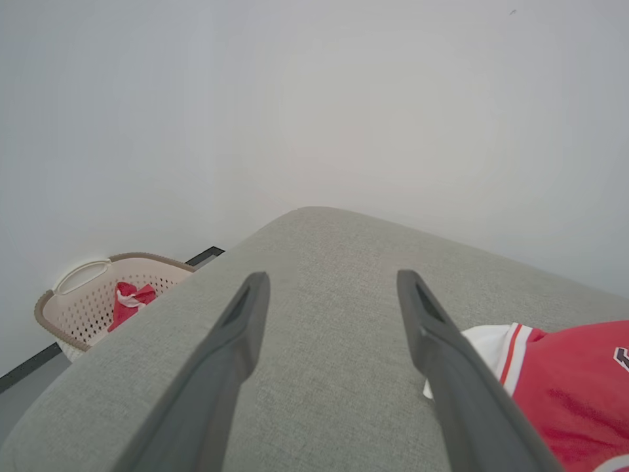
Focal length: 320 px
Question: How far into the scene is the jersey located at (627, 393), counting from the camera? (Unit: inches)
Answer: Its depth is about 8.0 in.

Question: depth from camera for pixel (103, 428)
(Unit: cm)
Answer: Pixel (103, 428) sits about 23.5 cm away.

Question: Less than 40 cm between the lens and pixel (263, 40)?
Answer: No.

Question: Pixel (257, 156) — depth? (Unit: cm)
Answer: 77.4 cm or so.

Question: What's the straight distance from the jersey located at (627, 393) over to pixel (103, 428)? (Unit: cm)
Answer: Somewhere around 36.9 cm.

